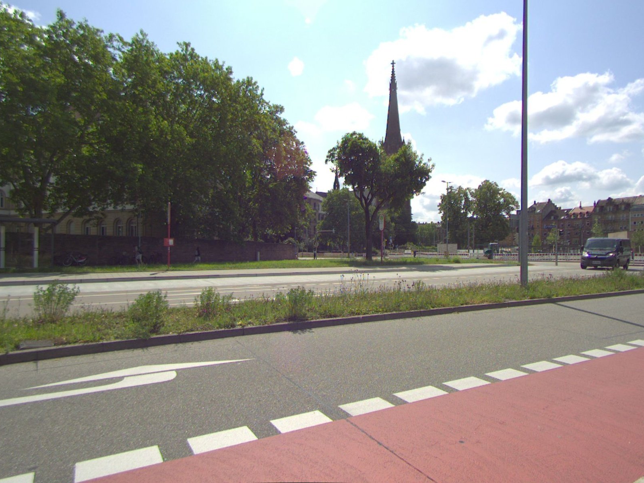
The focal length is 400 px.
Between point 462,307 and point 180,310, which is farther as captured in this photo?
point 462,307

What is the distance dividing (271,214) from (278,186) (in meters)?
3.75

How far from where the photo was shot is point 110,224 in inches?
1954

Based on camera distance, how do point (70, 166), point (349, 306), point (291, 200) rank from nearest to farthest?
point (349, 306) → point (70, 166) → point (291, 200)

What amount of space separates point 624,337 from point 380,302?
13.7 ft

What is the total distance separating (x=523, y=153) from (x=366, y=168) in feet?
72.6

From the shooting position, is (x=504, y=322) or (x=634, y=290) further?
(x=634, y=290)

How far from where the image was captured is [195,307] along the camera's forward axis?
6.96 metres

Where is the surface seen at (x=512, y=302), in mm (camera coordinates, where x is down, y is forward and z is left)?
(1464, 10226, -4801)

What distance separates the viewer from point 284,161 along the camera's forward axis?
46740 millimetres

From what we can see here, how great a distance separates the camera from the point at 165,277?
18172 mm

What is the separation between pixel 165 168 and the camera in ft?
105

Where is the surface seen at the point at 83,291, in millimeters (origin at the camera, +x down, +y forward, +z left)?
(1596, 12791, 7948)

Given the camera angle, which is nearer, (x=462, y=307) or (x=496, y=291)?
(x=462, y=307)

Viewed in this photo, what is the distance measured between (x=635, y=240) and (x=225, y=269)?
63073mm

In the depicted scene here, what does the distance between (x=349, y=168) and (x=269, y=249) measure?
21321 mm

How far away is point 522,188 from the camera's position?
1243 cm

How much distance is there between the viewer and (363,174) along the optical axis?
33.6 metres

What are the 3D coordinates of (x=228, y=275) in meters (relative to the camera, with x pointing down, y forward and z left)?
(1.61, 19.53, 4.66)

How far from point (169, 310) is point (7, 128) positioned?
65.9ft

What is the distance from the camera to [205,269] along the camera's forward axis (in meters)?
20.4

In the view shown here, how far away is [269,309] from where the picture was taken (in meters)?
7.62

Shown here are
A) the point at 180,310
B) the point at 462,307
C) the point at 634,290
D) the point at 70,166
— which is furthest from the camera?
the point at 70,166
